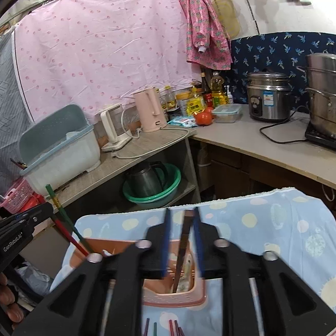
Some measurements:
The z-distance from the camera to point (60, 214) is twenty-two inches.
The picture puts the dark brown chopstick located at (182, 248) at a depth of five inches.
The direct distance between point (206, 219) and the dark brown chopstick located at (182, 248) works out to ten inches.
